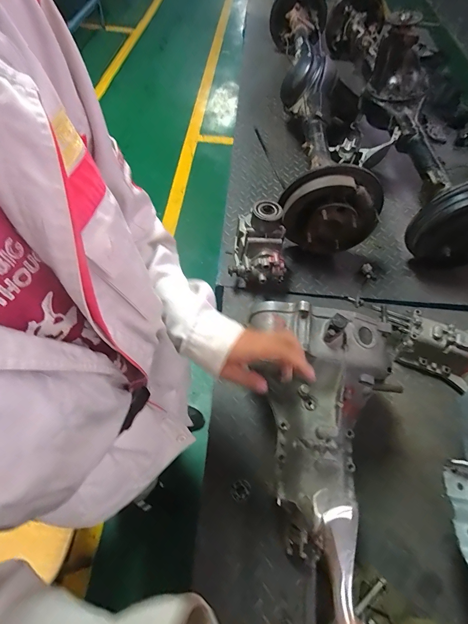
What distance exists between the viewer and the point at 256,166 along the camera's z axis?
1.183 meters

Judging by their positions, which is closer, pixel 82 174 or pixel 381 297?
pixel 82 174

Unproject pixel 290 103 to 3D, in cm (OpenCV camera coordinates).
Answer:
(21.7, -80.6, 124.8)

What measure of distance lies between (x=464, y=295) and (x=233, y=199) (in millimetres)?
752

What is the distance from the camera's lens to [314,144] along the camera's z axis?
1.003 metres

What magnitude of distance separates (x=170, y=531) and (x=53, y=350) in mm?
1102

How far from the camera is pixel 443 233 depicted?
81.6cm

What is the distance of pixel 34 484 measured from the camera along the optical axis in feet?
0.859

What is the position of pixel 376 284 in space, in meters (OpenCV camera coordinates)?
(0.408, -0.080, 0.922)

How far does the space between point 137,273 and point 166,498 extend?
1.109 meters

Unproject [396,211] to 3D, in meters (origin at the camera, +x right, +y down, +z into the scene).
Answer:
(0.562, -0.346, 1.115)

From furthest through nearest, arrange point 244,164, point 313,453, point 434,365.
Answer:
point 244,164 → point 434,365 → point 313,453

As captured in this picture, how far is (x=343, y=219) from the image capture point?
2.658 feet

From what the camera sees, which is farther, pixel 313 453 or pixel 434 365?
pixel 434 365

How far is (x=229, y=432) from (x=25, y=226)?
574mm

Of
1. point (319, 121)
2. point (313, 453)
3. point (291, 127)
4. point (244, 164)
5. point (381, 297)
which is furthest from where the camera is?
point (291, 127)

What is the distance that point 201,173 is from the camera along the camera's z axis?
2502mm

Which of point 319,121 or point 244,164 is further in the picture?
point 244,164

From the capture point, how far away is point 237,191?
3.656 feet

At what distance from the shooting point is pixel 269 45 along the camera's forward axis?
6.087 ft

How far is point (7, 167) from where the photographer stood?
0.673ft

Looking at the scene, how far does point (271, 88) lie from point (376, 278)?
1347mm

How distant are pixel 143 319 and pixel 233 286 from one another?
55.8 cm
